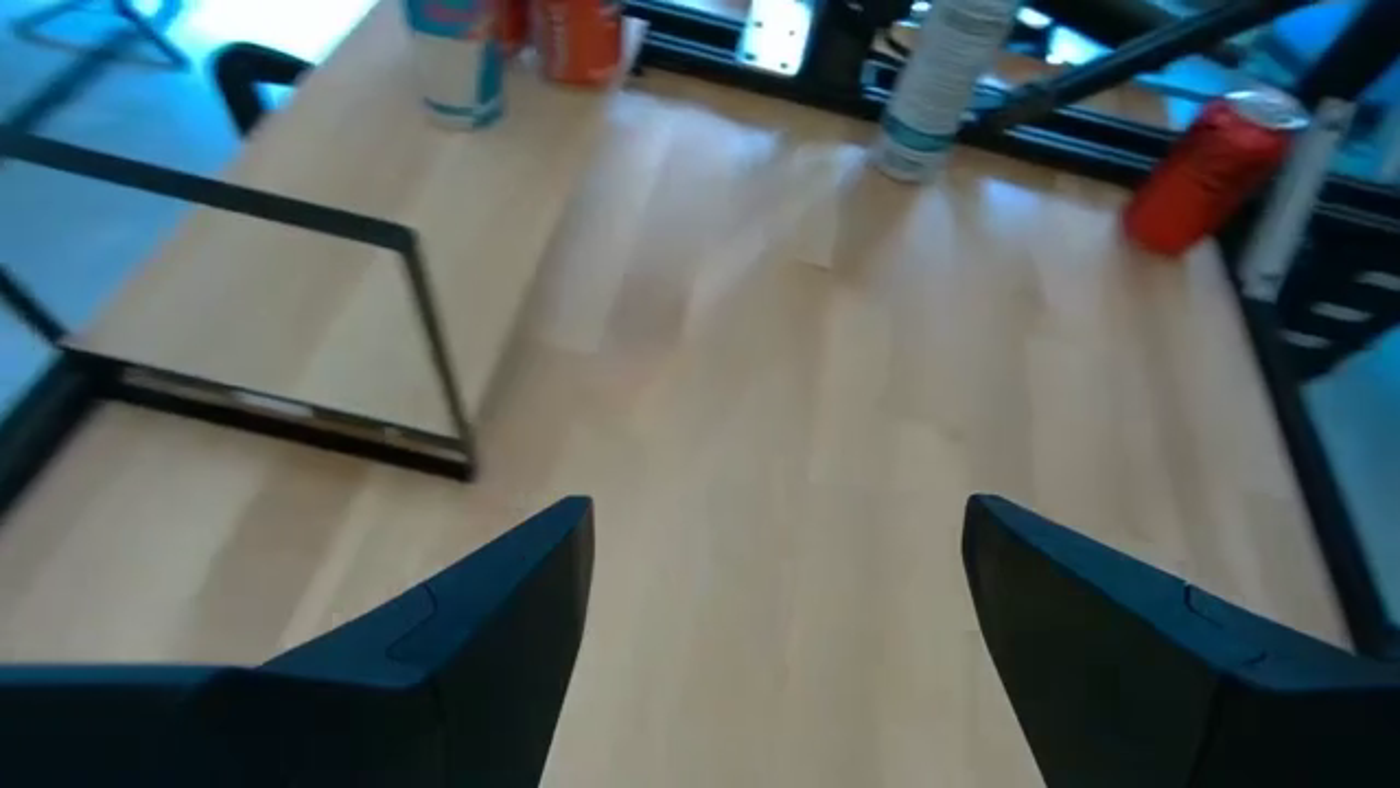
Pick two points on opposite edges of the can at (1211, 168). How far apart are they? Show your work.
Actual size ≈ 6.1 cm
Endpoints: (1179, 142), (1245, 196)
Apparent size = sqrt((1245 - 1179)^2 + (196 - 142)^2) = 85 px
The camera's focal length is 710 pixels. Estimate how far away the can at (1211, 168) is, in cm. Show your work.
Depth = focal length * actual size / apparent size = 710 * 6.1 / 85 = 51.0 cm
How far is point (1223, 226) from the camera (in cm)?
59.8
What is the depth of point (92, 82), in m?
1.69
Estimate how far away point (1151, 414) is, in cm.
47.8
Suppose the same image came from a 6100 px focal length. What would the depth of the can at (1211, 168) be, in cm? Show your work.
Depth = focal length * actual size / apparent size = 6100 * 6.1 / 85 = 437.8 cm
